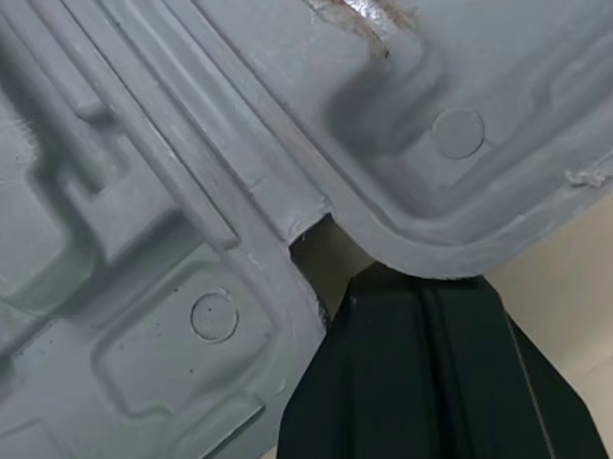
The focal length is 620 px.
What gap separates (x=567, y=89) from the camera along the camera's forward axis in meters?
0.086

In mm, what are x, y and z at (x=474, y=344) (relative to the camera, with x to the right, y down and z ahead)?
(19, 13, 70)

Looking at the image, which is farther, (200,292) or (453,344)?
(200,292)

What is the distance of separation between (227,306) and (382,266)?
0.081ft

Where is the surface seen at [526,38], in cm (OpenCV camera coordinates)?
(3.4, -2.9, 9.2)

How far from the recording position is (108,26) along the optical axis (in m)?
0.098

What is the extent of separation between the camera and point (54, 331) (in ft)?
0.328

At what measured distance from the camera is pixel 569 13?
3.56 inches

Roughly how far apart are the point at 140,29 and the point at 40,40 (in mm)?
18

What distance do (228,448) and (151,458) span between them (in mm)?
17

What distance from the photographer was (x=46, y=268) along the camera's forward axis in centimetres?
9.5

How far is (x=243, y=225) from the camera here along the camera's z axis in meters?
0.086

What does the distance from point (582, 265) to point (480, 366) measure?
0.121 feet

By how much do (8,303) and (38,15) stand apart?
0.047 metres

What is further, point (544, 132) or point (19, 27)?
point (19, 27)

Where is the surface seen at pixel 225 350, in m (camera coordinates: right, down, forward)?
(-0.012, 0.018, 0.094)

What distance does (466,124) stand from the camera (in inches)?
3.60

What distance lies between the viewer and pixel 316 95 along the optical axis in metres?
0.090

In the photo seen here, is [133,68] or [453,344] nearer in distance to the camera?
[453,344]

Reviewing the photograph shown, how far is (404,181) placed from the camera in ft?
0.298
